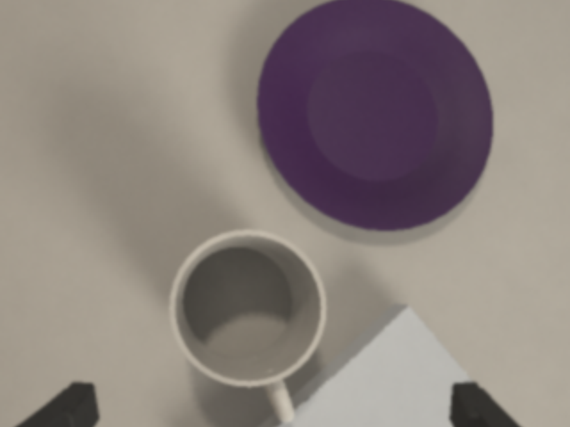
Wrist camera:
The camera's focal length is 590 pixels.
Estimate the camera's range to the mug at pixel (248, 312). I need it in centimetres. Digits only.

42.7

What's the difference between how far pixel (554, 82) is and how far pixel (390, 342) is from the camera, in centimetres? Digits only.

8.4

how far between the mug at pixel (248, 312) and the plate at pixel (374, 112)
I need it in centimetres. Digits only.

18.4

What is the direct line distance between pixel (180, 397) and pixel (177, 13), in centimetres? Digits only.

29.8

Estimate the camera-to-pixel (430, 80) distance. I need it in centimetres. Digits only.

46.6

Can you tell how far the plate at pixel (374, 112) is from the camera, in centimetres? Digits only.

45.8

